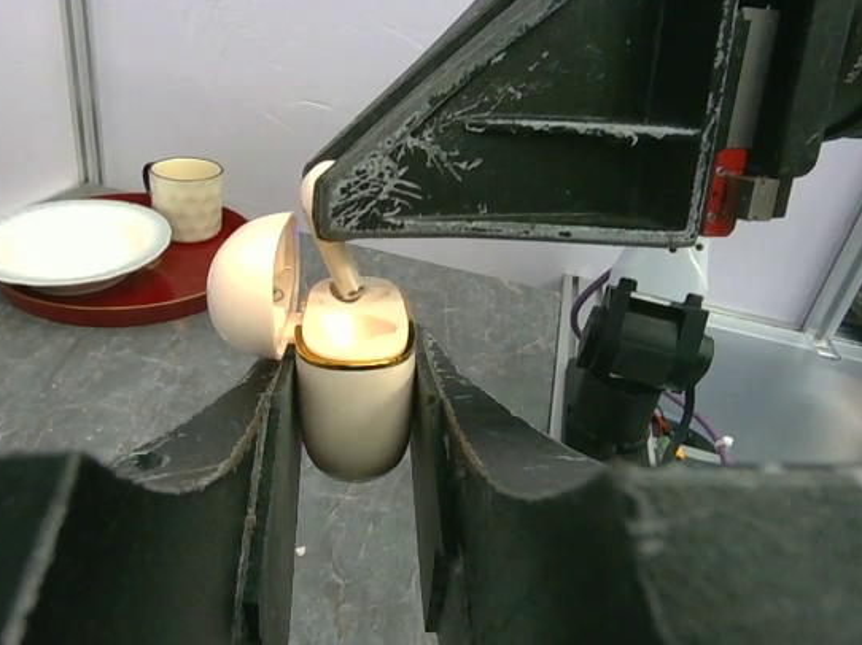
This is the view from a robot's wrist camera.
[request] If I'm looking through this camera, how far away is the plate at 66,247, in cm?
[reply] 70.7 centimetres
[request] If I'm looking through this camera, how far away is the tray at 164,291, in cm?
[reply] 67.2 centimetres
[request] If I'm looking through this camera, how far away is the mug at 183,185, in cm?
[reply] 73.5 centimetres
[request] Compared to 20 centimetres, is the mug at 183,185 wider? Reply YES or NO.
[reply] NO
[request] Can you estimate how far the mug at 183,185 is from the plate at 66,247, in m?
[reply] 0.150 metres
